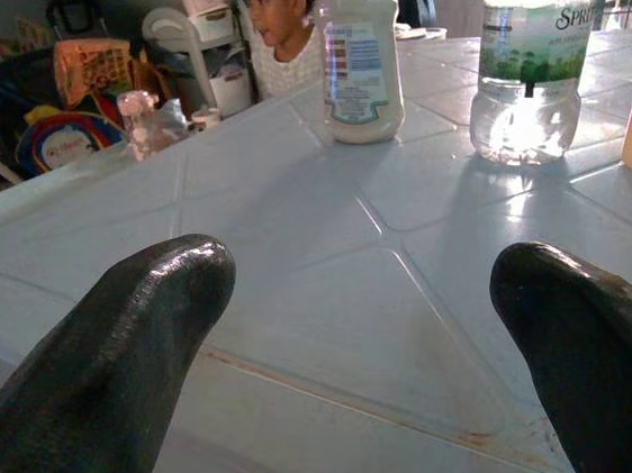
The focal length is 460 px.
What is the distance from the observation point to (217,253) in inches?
3.88

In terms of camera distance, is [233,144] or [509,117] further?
[233,144]

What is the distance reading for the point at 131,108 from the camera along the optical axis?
1.060 m

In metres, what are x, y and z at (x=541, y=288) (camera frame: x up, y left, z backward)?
(-0.010, -0.042, -0.084)

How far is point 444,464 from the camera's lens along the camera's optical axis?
0.410 feet

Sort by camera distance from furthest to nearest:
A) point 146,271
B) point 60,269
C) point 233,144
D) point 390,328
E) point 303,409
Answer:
point 233,144
point 60,269
point 390,328
point 303,409
point 146,271

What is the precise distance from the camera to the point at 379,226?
240mm

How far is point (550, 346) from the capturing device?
3.24 inches

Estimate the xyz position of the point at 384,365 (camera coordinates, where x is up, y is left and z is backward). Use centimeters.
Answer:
(-4.5, -2.3, -15.9)

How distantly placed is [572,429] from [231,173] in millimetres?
279

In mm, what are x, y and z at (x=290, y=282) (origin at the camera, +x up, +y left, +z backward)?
(-21, 11, -207)

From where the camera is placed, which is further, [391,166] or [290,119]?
[290,119]

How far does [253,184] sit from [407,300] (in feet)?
0.503

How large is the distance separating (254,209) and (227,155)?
0.102m

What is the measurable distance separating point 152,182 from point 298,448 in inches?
9.54

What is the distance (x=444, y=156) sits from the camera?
30.6 cm

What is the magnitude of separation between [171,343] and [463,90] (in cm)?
42.6

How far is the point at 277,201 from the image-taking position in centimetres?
28.0

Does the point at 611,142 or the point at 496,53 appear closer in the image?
the point at 496,53

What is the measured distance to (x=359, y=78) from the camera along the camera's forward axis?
313 millimetres

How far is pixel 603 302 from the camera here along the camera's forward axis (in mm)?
69

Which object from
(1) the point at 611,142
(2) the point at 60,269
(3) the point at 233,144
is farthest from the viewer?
(3) the point at 233,144

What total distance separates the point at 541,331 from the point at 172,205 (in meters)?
0.248
